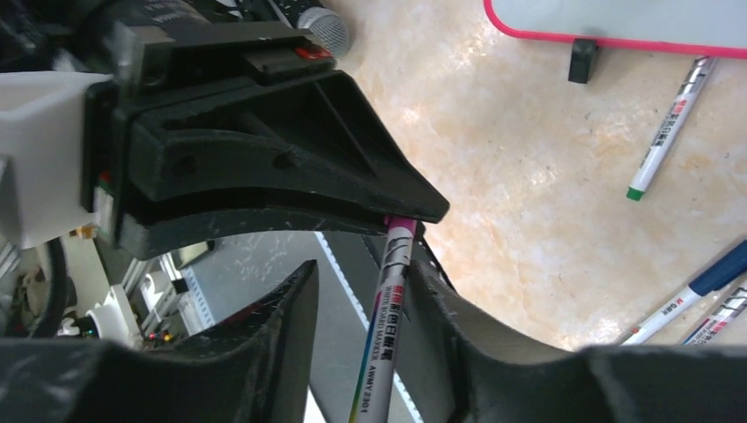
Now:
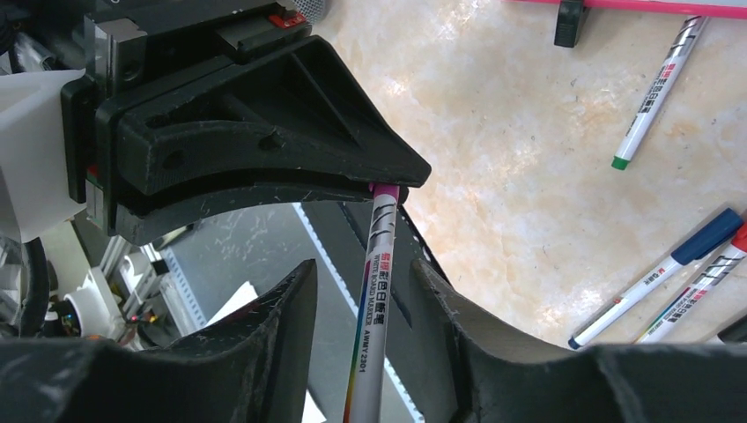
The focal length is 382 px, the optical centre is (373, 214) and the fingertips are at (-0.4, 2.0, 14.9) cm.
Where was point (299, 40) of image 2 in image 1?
[323, 72]
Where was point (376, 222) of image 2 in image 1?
[390, 254]
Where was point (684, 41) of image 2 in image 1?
[694, 79]
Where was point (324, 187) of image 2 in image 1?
[338, 216]
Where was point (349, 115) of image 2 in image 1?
[368, 147]
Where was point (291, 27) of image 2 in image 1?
[316, 59]
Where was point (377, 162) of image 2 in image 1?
[394, 193]
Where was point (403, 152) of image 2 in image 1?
[421, 185]
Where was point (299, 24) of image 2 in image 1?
[324, 58]
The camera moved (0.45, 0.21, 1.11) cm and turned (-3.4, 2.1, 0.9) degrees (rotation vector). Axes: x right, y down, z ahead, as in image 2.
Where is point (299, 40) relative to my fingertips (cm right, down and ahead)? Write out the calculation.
Match in image 1: (323, 72)
Lens distortion: small
Without the rotation = (323, 72) rotated by (3.4, -2.1, -0.9) degrees = (305, 46)
Parallax in x = 305 - 299 = 6 px, too small to triangulate
Depth: about 15.5 cm
Right of the camera = (x - centre x) * depth / focal length = (299 - 373) * 15.5 / 382 = -3.0 cm
Down from the camera = (y - centre y) * depth / focal length = (40 - 214) * 15.5 / 382 = -7.1 cm
Offset = (right, down, depth) - fingertips = (-3.0, -7.1, 15.5) - (-0.4, 2.0, 14.9) = (-2.6, -9.1, 0.6) cm
If I closed now, would that point be between the fingertips? no
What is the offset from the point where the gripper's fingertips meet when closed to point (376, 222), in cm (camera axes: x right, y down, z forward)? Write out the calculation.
Match in image 1: (390, 254)
Lens distortion: small
Without the rotation = (390, 254) rotated by (3.4, -2.1, -0.9) degrees = (376, 231)
Parallax in y = 231 - 222 = 9 px, too small to triangulate
Depth: about 15.5 cm
Right of the camera = (x - centre x) * depth / focal length = (376 - 373) * 15.5 / 382 = 0.1 cm
Down from the camera = (y - centre y) * depth / focal length = (222 - 214) * 15.5 / 382 = 0.3 cm
Offset = (right, down, depth) - fingertips = (0.1, 0.3, 15.5) - (-0.4, 2.0, 14.9) = (0.5, -1.7, 0.6) cm
If I closed now, would that point be between the fingertips? no
